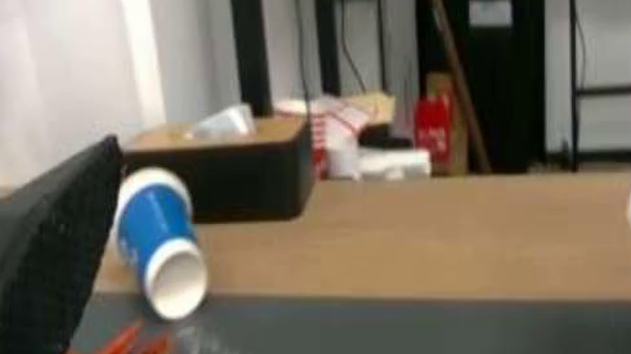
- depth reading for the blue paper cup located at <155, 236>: 0.612 m
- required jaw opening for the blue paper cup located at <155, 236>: 0.079 m
